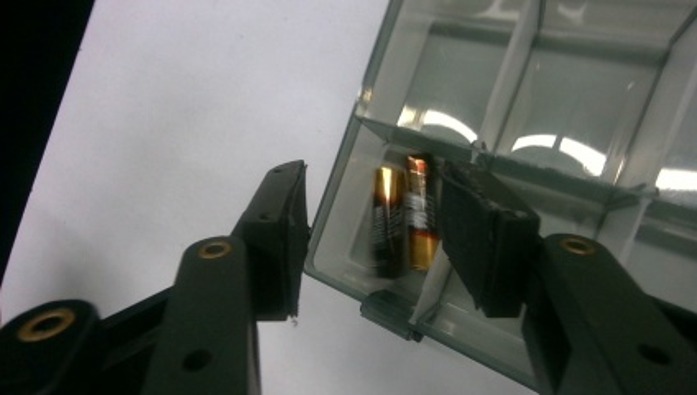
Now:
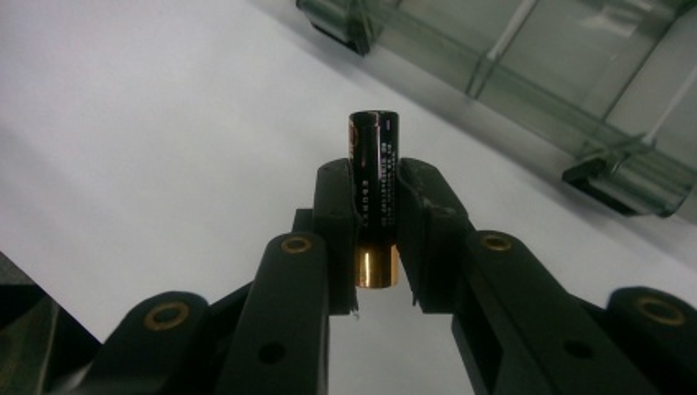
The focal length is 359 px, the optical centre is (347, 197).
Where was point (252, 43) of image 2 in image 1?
[327, 310]
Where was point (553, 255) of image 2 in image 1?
out of view
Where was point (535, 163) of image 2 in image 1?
out of view
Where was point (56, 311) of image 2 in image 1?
out of view
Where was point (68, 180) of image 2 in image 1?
out of view
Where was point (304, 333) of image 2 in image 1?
on the gripper
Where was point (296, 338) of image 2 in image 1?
on the gripper
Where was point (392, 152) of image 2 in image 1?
on the gripper
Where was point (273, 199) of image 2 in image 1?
out of view
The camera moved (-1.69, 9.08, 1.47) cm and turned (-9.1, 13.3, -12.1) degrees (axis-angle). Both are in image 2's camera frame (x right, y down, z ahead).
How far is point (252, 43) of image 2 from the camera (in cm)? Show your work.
In image 1: (327, 310)
Lens distortion: small
Corrected for the turn = (327, 310) rotated by (9.1, -13.3, 12.1) degrees = (225, 238)
Shift in y = 238 - 43 = 195 px
Pixels from centre = 238 - 197 = 41 px
Depth = (focal length * move down - pixels from centre * move ahead) / shift = (359 * 9.08 - 41 * 1.47) / 195 = (3259.72 - 60.27) / 195 = 3199.45 / 195 = 16.4 cm
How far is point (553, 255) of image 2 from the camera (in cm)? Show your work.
In image 1: out of view, so can't triangulate
Depth by eye ≈ 14.0 cm
